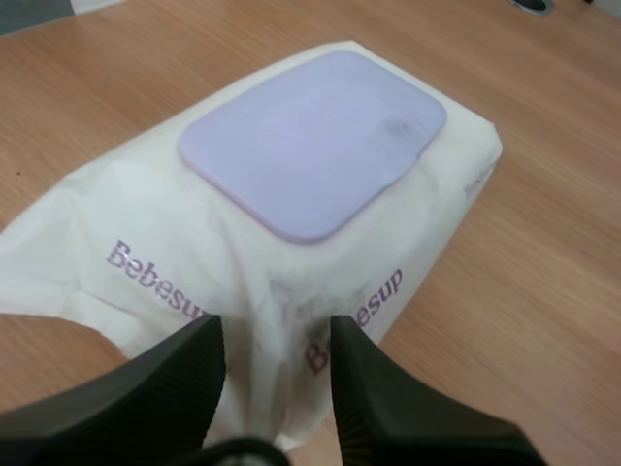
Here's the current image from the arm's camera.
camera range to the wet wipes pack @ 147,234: 4.8 inches.
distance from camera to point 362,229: 5.0 inches.
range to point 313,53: 7.4 inches.
